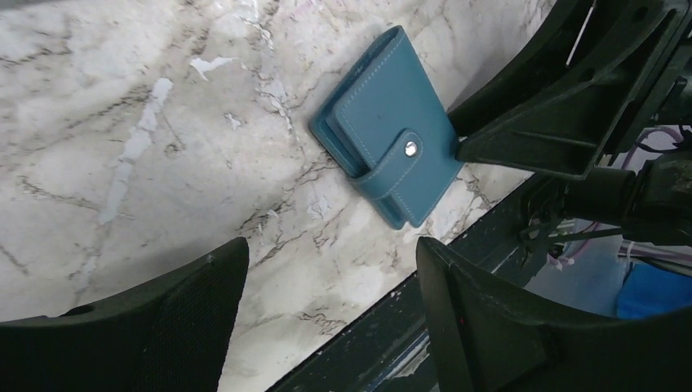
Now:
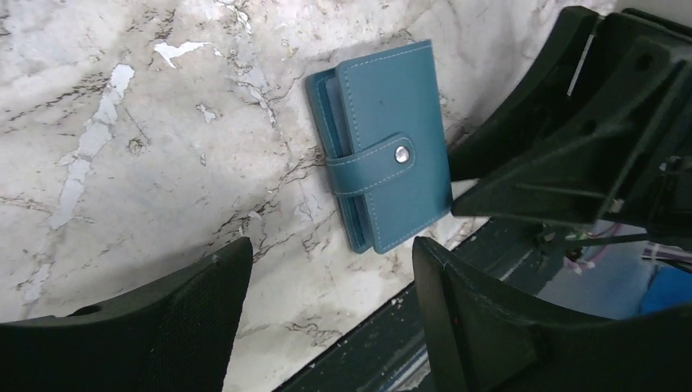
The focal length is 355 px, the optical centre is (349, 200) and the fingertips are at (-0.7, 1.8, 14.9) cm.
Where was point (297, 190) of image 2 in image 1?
[310, 191]
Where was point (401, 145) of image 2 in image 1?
[409, 141]
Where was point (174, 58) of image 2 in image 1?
[206, 72]
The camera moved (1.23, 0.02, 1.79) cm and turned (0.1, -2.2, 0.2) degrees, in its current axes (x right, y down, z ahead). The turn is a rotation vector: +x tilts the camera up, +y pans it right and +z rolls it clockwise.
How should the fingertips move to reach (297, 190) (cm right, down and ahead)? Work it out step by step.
Same point in image 1: (310, 191)
Lens distortion: small
Without the rotation = (310, 191) rotated by (-0.1, 2.2, -0.2) degrees = (324, 192)
Shift in x = 324 - 297 = 27 px
Pixels from centre = 324 - 349 = -25 px
Depth = (focal length × move right - pixels from centre × move ahead) / shift = (355 × 1.23 - (-25) × 1.79) / 27 = (436.65 - (-44.75)) / 27 = 481.4 / 27 = 17.8 cm
Right of the camera = (x - centre x) × depth / focal length = (297 - 349) × 17.8 / 355 = -2.6 cm
Down from the camera = (y - centre y) × depth / focal length = (190 - 200) × 17.8 / 355 = -0.5 cm
From the fingertips = (right, down, depth) - fingertips = (-2.6, -0.5, 17.8) - (-0.7, 1.8, 14.9) = (-1.9, -2.3, 2.9) cm
Between the fingers? no
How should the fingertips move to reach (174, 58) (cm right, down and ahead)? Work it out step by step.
Same point in image 1: (206, 72)
Lens distortion: small
Without the rotation = (206, 72) rotated by (-0.1, 2.2, -0.2) degrees = (221, 75)
Shift in x = 221 - 174 = 47 px
Pixels from centre = 221 - 349 = -128 px
Depth = (focal length × move right - pixels from centre × move ahead) / shift = (355 × 1.23 - (-128) × 1.79) / 47 = (436.65 - (-229.12)) / 47 = 665.77 / 47 = 14.2 cm
Right of the camera = (x - centre x) × depth / focal length = (174 - 349) × 14.2 / 355 = -7.0 cm
Down from the camera = (y - centre y) × depth / focal length = (58 - 200) × 14.2 / 355 = -5.7 cm
From the fingertips = (right, down, depth) - fingertips = (-7.0, -5.7, 14.2) - (-0.7, 1.8, 14.9) = (-6.3, -7.5, -0.7) cm
Between the fingers? no
